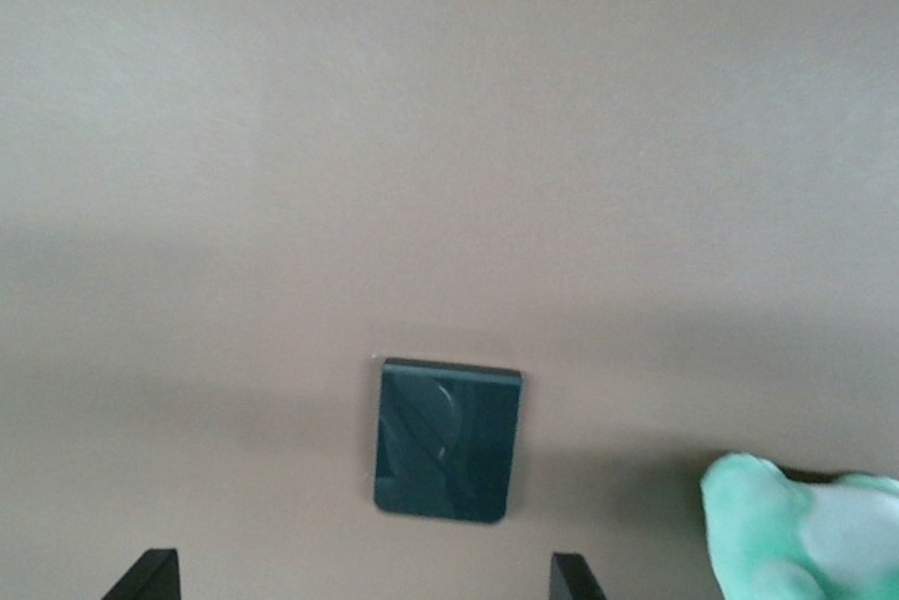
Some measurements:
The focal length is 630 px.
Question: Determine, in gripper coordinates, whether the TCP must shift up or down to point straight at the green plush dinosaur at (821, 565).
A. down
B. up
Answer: A

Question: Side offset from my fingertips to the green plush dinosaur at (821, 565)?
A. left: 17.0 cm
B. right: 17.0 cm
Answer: B

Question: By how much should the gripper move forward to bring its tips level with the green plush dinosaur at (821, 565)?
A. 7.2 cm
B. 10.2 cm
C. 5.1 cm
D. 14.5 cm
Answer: A

